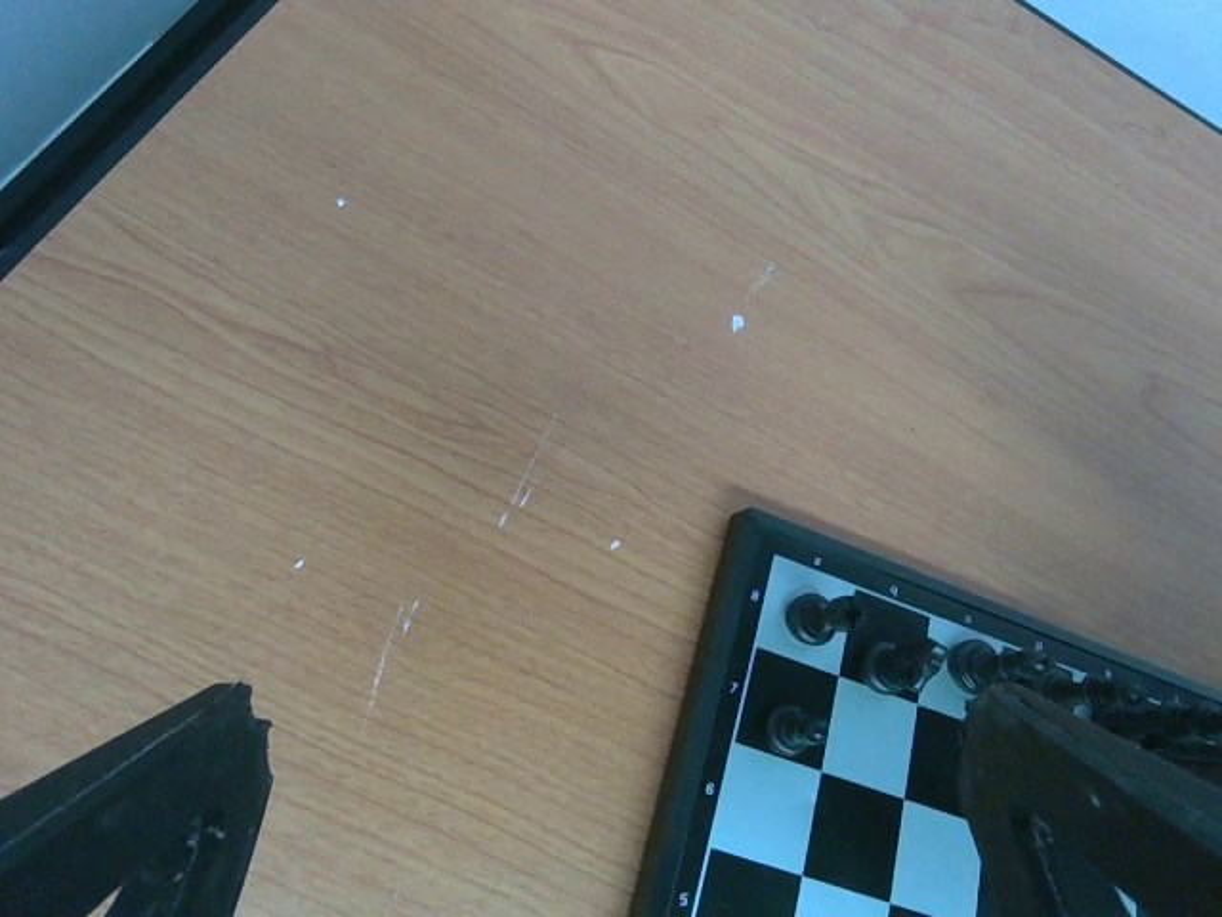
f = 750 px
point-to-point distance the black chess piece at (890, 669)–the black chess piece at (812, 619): 0.031 metres
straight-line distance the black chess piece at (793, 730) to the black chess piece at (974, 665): 0.074 metres
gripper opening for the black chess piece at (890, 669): 0.015 metres
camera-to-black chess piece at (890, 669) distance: 0.247 metres
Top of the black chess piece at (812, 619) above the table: 0.042 metres
